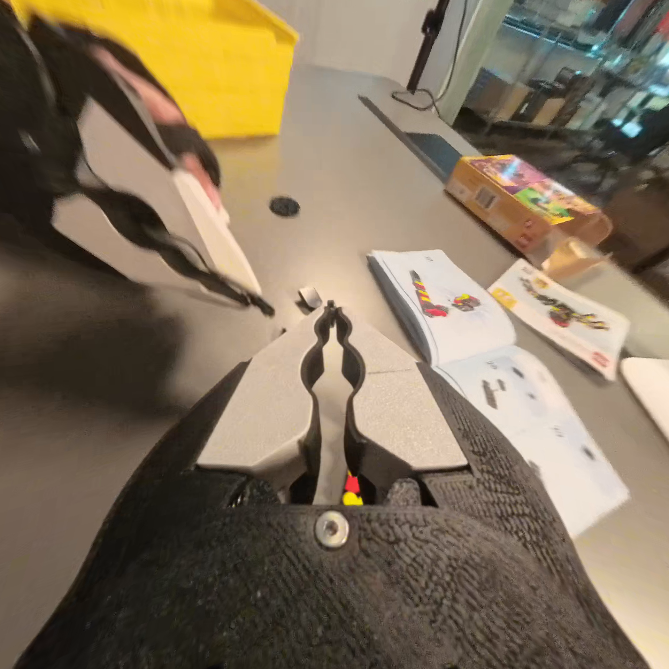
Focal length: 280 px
### How far from the camera would you say the open instruction booklet at (x=463, y=325) is? Use centimetres. Return JSON.
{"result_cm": 25.2}

### Taking depth into account, what's the distance between the black round grommet at (x=284, y=206) and the lego box at (x=521, y=202)? Use centimetres. Return JSON.
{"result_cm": 29.0}

### Roughly how far is the open instruction booklet at (x=463, y=325) from the spot at pixel (x=558, y=261) in the actual scene? Use centimetres. Return JSON.
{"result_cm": 24.2}

### Could you tell me how far apart the yellow bin at (x=217, y=65) and the spot at pixel (x=589, y=76) really are? Use centimetres. Return JSON.
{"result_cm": 470.7}

### From the spot at pixel (x=613, y=1), how far is the spot at pixel (x=336, y=191)? Use centimetres. Return JSON.
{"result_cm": 435.3}

### Say the depth of the lego box at (x=521, y=202). Use centimetres. Return JSON.
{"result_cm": 34.8}

### dist the spot at pixel (x=39, y=419) to the spot at pixel (x=161, y=377)? Use centimetres. Return JSON.
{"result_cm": 6.0}

### At what distance from the camera does the yellow bin at (x=217, y=65) appear? Use centimetres. Return JSON.
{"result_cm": 29.2}

